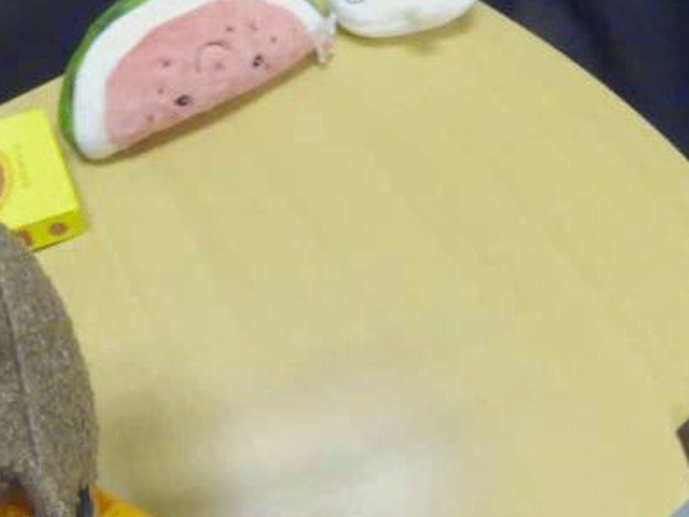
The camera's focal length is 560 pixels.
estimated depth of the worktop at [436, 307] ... 43.3 cm
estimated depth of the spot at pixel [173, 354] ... 40.4 cm
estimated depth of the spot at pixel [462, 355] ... 40.7 cm
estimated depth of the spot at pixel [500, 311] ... 43.0 cm
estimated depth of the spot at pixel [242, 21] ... 49.2 cm
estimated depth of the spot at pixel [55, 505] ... 10.0 cm
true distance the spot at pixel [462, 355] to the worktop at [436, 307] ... 4.9 cm
